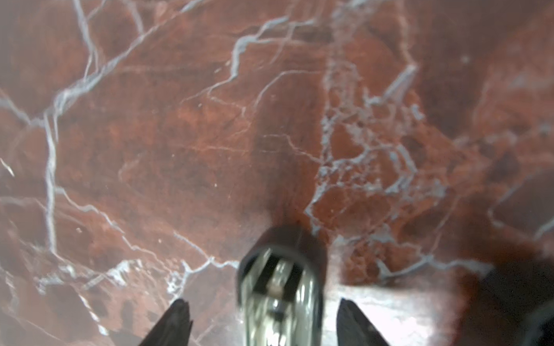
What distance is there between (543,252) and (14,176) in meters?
0.256

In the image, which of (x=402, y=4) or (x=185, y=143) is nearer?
(x=402, y=4)

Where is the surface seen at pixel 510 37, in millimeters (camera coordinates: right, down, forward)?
(65, -36, 77)

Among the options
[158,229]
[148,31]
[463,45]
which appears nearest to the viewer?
[463,45]

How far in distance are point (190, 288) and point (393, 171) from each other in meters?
0.108

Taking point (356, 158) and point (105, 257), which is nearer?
point (356, 158)

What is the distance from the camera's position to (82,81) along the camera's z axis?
0.122 metres

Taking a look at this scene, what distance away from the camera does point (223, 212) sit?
117 millimetres

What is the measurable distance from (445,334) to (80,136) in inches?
7.16

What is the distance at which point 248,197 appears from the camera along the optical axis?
112mm

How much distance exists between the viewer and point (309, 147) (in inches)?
3.94

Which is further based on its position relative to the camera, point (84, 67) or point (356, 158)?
point (84, 67)

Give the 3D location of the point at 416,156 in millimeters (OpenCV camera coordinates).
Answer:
(46, -5, 91)

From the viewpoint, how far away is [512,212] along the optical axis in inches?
3.45

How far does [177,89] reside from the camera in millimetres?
109

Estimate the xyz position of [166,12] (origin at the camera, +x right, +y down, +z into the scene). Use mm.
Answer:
(-45, -62, 102)

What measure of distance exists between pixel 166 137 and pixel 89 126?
47mm

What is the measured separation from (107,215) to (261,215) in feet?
0.294

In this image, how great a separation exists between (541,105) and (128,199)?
16.3cm

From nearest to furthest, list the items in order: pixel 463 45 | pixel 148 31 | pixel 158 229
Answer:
pixel 463 45
pixel 148 31
pixel 158 229

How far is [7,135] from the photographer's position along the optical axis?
0.485 ft

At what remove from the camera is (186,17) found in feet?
0.330

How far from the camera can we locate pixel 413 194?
0.094m
